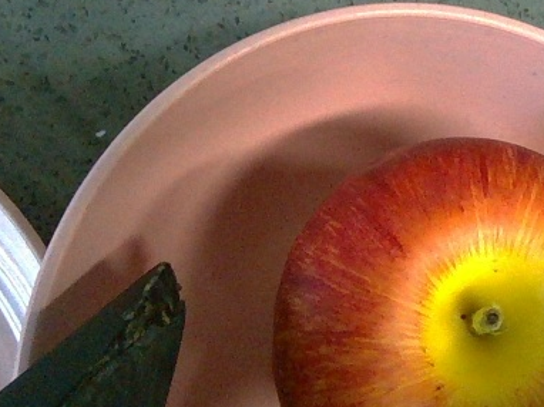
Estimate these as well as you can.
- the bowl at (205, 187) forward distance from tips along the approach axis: 1 in
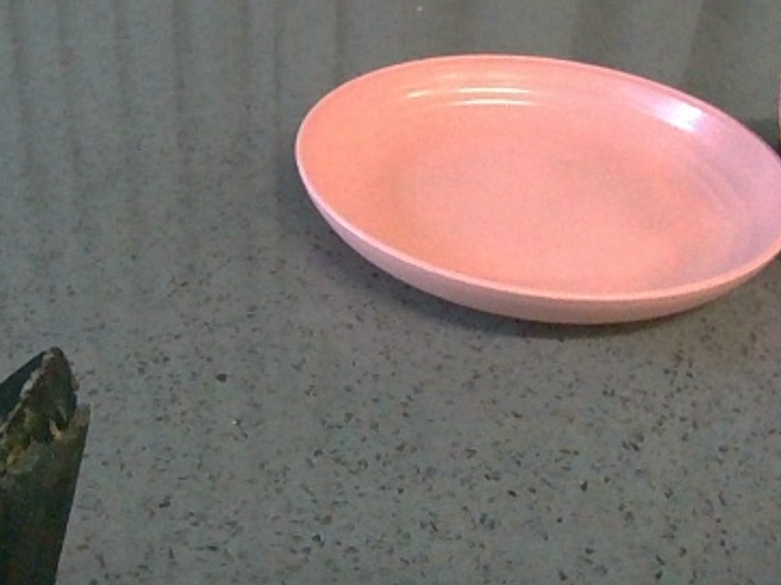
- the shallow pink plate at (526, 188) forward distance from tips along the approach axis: 9 in
